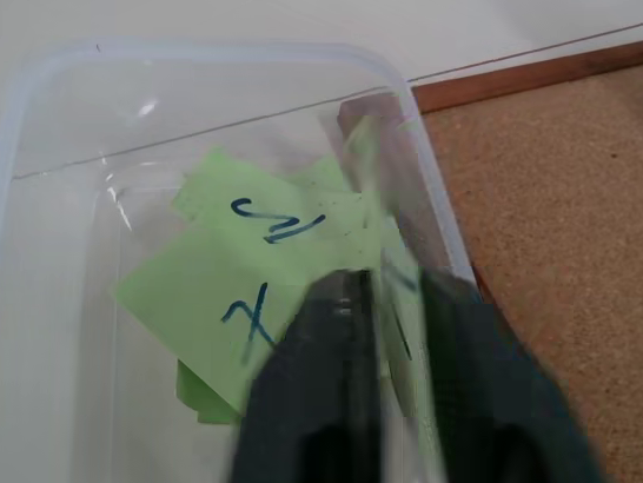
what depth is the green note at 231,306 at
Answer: 0.14 m
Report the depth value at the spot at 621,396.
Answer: 0.19 m
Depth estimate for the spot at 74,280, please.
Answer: 0.18 m
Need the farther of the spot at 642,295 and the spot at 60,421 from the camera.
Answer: the spot at 642,295
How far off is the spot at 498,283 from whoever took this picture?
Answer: 0.21 m
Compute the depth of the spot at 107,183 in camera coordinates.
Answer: 0.21 m
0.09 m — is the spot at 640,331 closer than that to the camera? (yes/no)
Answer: no
